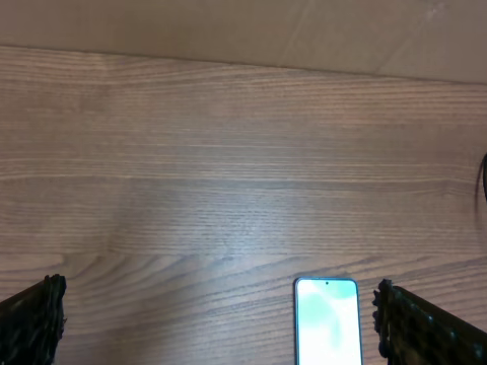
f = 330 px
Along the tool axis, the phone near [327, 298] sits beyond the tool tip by 21.1 cm.
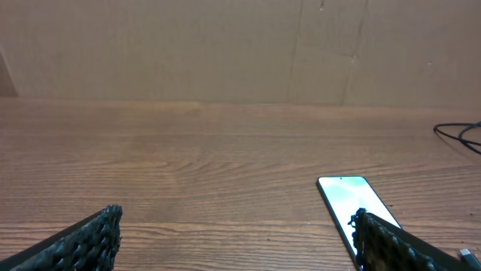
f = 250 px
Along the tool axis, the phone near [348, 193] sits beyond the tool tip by 20.1 cm.
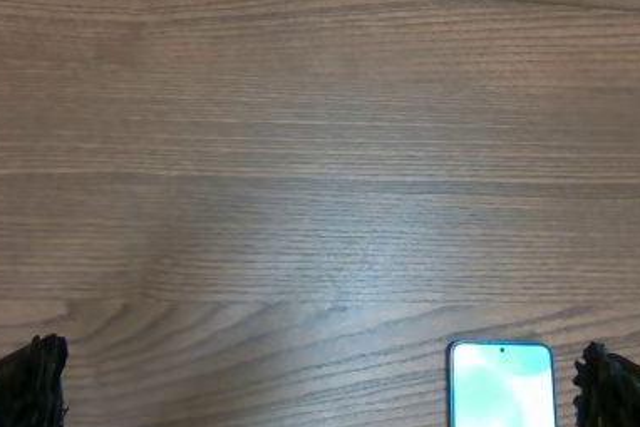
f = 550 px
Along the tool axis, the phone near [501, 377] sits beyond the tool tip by 20.9 cm.
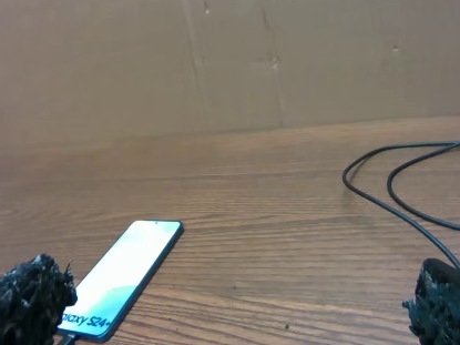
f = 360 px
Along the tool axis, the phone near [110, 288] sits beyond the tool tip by 19.3 cm.
